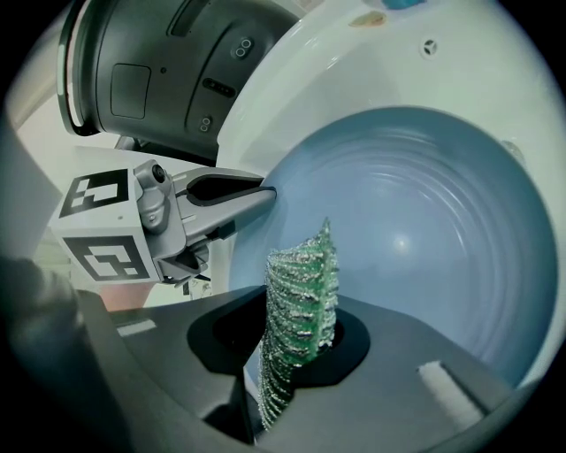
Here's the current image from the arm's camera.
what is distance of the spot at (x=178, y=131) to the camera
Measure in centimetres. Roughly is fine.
30 cm

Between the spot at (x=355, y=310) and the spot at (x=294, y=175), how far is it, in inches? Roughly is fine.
5 in

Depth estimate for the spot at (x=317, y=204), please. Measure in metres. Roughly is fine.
0.12 m

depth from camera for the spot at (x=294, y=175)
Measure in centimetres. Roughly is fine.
14 cm

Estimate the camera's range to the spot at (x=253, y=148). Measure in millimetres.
179 mm

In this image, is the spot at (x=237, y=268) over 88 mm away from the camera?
yes

